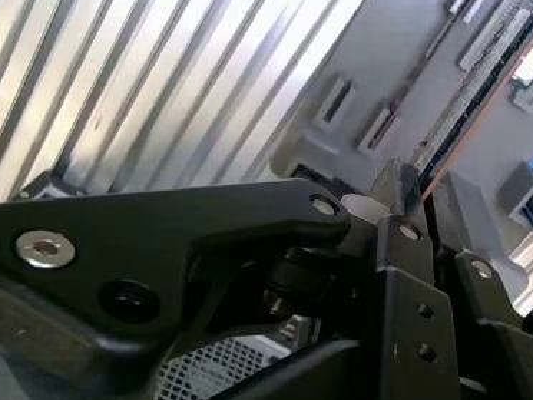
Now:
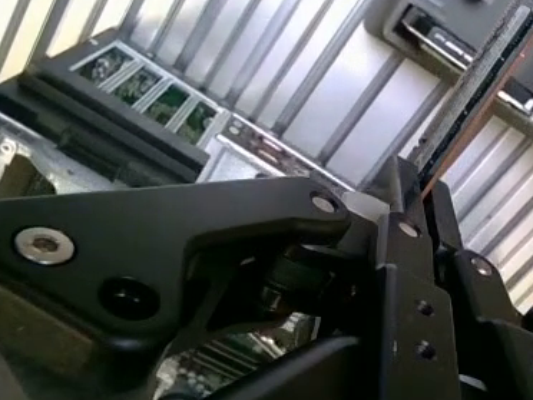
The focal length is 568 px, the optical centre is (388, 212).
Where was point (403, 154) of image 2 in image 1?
hidden
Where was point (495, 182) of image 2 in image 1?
hidden
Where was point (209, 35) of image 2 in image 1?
[132, 177]
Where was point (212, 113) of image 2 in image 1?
hidden
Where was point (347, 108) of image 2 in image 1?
hidden
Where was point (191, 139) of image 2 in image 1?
hidden
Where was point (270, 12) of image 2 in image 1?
[185, 159]
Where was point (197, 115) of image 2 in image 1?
hidden
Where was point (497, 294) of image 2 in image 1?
on the gripper
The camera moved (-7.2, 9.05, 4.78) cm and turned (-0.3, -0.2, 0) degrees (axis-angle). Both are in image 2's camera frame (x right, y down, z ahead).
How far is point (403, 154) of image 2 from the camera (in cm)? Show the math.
In image 1: hidden, so can't triangulate
Depth by eye ≈ 42.7 cm
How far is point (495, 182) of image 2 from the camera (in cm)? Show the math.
In image 1: hidden, so can't triangulate
Depth by eye ≈ 44.3 cm
